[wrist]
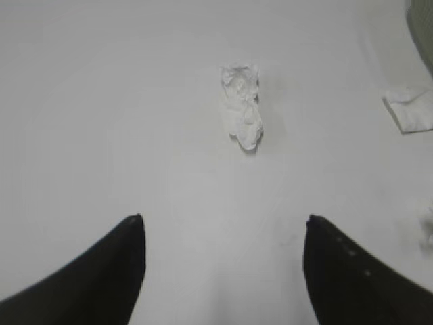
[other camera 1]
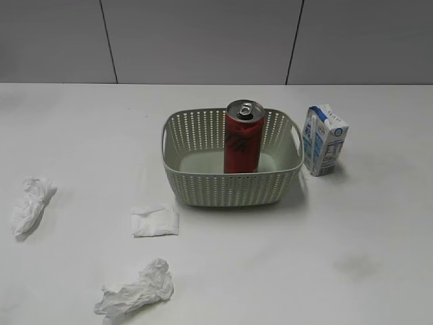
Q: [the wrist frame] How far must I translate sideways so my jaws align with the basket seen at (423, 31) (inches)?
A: right 8.8 inches
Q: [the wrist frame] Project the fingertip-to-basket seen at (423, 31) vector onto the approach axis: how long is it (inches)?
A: 11.5 inches
